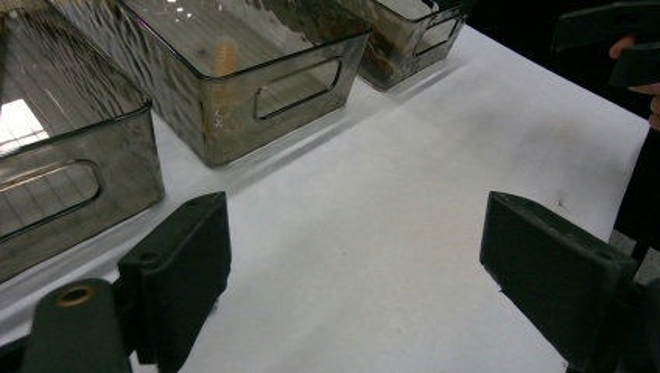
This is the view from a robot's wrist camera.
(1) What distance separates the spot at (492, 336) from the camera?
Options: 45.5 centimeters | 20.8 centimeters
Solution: 20.8 centimeters
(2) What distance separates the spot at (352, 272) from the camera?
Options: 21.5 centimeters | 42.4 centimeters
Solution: 21.5 centimeters
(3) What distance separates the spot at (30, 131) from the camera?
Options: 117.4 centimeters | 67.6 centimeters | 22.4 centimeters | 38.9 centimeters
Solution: 22.4 centimeters
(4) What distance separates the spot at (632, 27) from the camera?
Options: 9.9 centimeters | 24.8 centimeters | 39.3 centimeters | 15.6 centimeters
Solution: 24.8 centimeters
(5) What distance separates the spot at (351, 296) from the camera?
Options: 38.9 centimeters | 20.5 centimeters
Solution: 20.5 centimeters
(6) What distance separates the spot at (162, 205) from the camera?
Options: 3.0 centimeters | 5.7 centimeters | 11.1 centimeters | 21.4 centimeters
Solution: 21.4 centimeters
